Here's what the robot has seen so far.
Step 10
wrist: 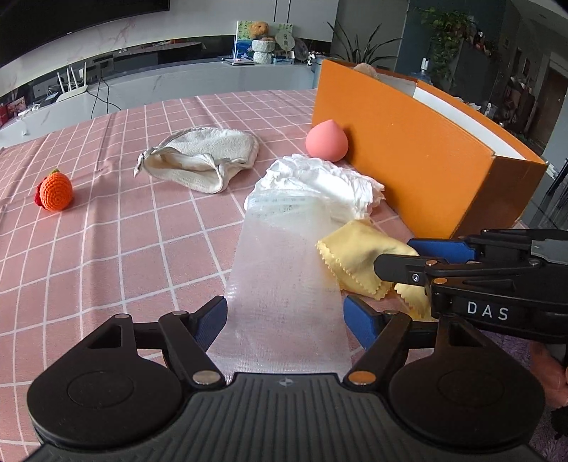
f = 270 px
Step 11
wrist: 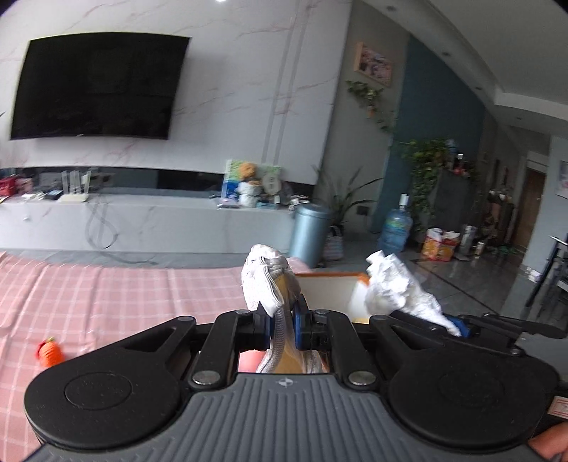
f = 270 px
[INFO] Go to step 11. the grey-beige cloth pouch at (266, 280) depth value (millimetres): 120
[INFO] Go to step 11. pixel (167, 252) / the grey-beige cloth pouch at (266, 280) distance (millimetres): 1628
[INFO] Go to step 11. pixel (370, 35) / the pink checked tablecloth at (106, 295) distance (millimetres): 2675
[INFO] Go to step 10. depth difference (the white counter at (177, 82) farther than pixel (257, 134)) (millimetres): 833
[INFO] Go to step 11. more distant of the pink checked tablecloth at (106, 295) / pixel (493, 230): pixel (493, 230)
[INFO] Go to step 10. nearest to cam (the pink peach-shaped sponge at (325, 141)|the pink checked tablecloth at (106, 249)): pink checked tablecloth
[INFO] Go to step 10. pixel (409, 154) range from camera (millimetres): 236
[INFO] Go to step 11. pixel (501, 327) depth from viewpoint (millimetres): 151
